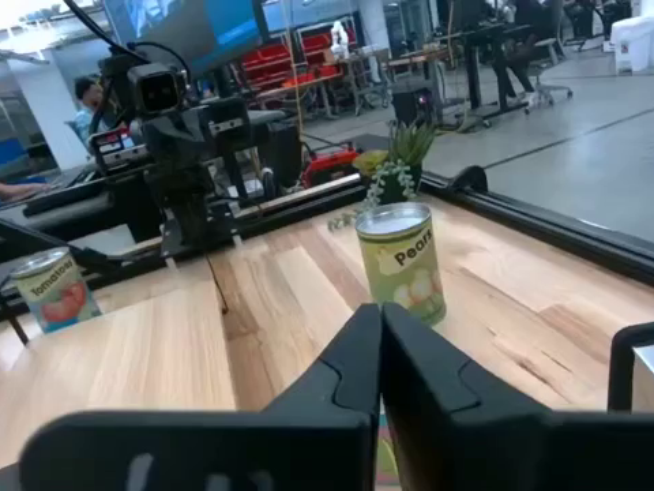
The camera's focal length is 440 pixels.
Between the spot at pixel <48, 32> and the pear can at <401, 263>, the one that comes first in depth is the pear can at <401, 263>.
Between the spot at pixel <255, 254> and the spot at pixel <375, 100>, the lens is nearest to the spot at pixel <255, 254>.
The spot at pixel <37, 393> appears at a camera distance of 1.3 ft.
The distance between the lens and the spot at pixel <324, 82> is 13.7 ft.
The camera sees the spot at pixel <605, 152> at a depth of 10.3 ft.
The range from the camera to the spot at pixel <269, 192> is 2.5 ft.
